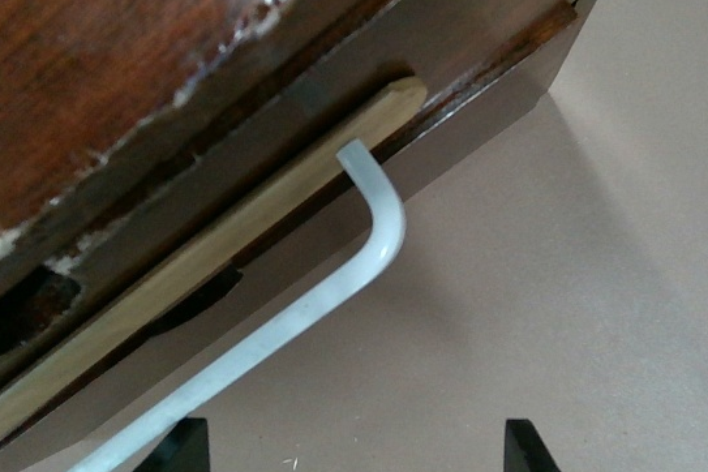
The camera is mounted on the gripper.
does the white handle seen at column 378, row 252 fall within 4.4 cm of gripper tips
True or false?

False

